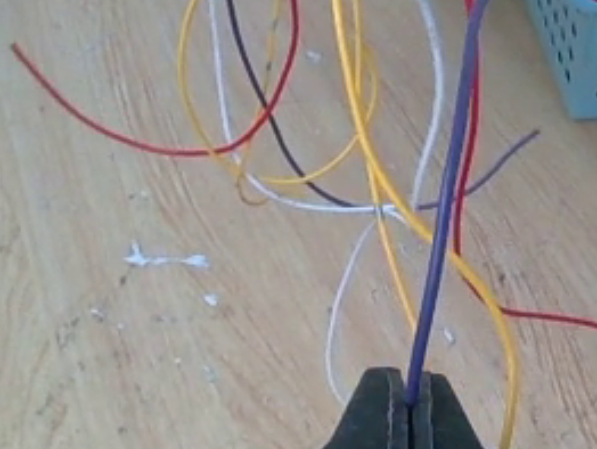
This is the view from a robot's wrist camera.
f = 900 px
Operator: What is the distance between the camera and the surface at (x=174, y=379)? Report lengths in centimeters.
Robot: 40cm
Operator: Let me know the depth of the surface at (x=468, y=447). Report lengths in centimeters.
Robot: 10cm
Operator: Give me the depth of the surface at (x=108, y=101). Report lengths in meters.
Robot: 0.51m
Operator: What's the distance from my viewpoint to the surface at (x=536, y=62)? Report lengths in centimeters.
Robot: 51cm
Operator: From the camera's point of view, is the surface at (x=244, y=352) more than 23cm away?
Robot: Yes
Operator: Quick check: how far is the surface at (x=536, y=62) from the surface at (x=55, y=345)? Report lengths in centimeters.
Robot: 30cm
